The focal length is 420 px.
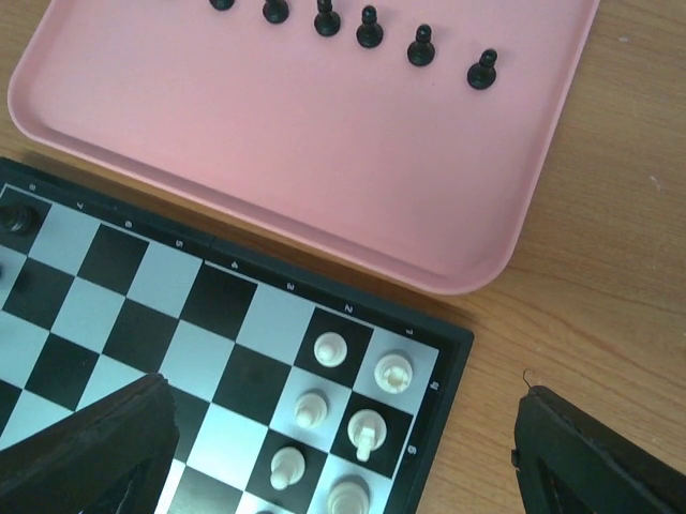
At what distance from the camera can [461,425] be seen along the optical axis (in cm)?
21.2

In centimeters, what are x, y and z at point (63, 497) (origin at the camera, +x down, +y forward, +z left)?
(3.7, 6.4, 4.3)

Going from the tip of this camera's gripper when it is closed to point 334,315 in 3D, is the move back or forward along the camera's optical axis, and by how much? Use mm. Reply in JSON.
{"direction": "forward", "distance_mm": 115}

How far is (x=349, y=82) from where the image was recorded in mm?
244

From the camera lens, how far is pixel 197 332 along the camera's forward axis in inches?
8.41

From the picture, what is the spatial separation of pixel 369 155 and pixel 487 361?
127 millimetres

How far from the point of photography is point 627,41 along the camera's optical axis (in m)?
0.237

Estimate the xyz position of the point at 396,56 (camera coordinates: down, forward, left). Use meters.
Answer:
(-0.117, 0.244, -0.031)

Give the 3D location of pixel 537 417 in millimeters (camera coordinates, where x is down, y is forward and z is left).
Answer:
(35, 90, -42)

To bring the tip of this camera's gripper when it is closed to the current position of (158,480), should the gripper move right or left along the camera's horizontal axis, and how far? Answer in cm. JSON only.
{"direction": "left", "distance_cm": 4.2}

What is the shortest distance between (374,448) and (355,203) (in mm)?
124

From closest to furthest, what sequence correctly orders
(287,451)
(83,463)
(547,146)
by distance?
(83,463), (287,451), (547,146)

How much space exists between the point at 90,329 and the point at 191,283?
5.9 centimetres

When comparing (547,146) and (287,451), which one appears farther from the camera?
(547,146)

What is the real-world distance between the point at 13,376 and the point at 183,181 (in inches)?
5.33

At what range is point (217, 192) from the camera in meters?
0.241

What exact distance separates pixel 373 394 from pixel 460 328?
0.174 ft

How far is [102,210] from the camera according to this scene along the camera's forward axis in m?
0.229

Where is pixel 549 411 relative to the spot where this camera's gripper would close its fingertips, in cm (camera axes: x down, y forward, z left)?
(-0.3, -1.2, -4.0)

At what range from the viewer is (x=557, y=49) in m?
0.237

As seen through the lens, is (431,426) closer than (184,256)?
Yes

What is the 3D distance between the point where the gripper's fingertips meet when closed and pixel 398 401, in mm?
114

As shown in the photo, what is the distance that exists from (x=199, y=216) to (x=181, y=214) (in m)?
0.011

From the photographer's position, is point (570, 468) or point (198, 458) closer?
point (570, 468)

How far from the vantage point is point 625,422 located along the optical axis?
0.206 m

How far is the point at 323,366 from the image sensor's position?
0.677ft

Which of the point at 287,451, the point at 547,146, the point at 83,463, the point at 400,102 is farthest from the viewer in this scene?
the point at 400,102
